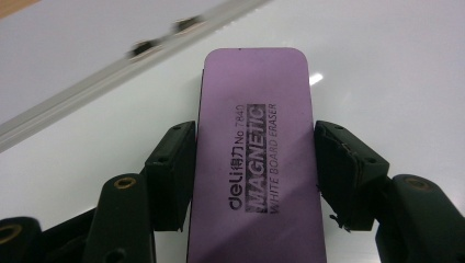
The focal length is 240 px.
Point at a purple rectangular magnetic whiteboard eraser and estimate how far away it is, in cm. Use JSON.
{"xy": [257, 221], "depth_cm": 7.9}
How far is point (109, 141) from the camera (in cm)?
13.7
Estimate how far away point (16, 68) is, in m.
0.17
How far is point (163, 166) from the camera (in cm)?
6.7
